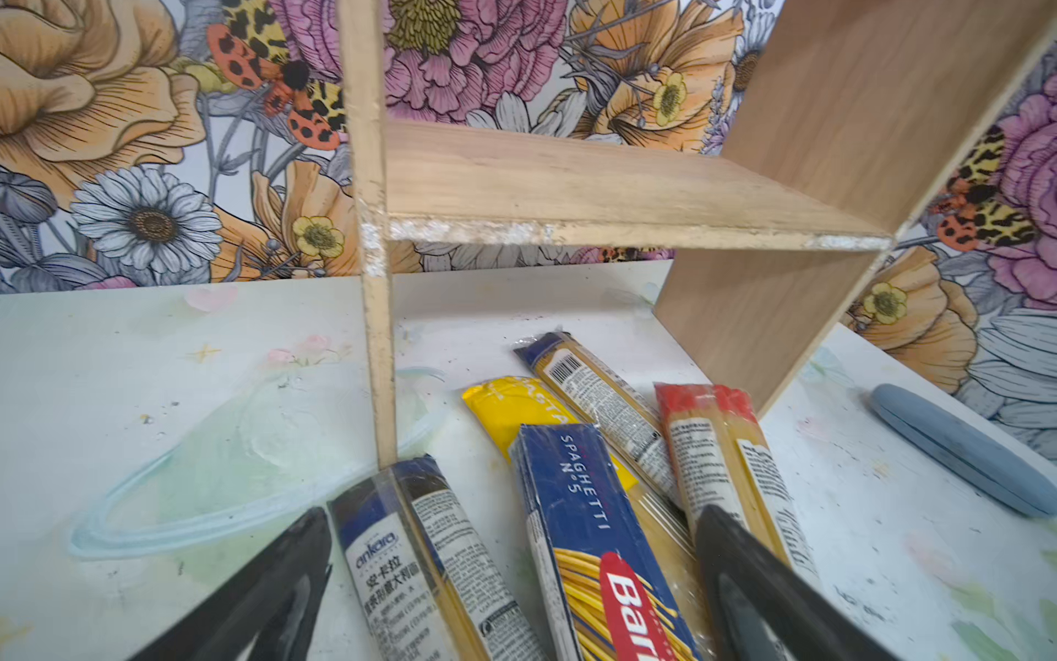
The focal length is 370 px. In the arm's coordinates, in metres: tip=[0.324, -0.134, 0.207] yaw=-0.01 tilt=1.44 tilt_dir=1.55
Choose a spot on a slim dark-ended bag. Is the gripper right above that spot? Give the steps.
Slim dark-ended bag: pixel (412, 550)
Spot straight below the gripper: below the picture
Gap right in the picture ≈ -0.041 m
Gap up in the picture ≈ 0.071 m
Picture right, in the arm's axes = (cos(yaw), sin(yaw)) = (cos(-0.01), sin(-0.01)) = (1.000, -0.010)
Picture up, in the arm's axes = (-sin(yaw), cos(yaw)) = (0.010, 1.000)
Move = gap right × picture right + gap up × picture up = -0.041 × (1.000, -0.010) + 0.071 × (0.010, 1.000) = (-0.040, 0.071) m
New position = tip + move = (0.324, -0.134) + (-0.040, 0.071) = (0.284, -0.063) m
Length of the move = √((-0.040)² + 0.071²) = 0.081 m
Lined up (within 0.02 m)? 0.081 ≥ 0.02, so no
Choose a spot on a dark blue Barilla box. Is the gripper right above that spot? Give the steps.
Dark blue Barilla box: pixel (584, 515)
Spot straight below the gripper: below the picture
Gap right in the picture ≈ 0.065 m
Gap up in the picture ≈ 0.079 m
Picture right, in the arm's axes = (cos(yaw), sin(yaw)) = (cos(-0.01), sin(-0.01)) = (1.000, -0.010)
Picture up, in the arm's axes = (-sin(yaw), cos(yaw)) = (0.010, 1.000)
Move = gap right × picture right + gap up × picture up = 0.065 × (1.000, -0.010) + 0.079 × (0.010, 1.000) = (0.066, 0.078) m
New position = tip + move = (0.324, -0.134) + (0.066, 0.078) = (0.390, -0.056) m
Length of the move = √(0.066² + 0.078²) = 0.102 m
Lined up (within 0.02 m)? 0.102 ≥ 0.02, so no
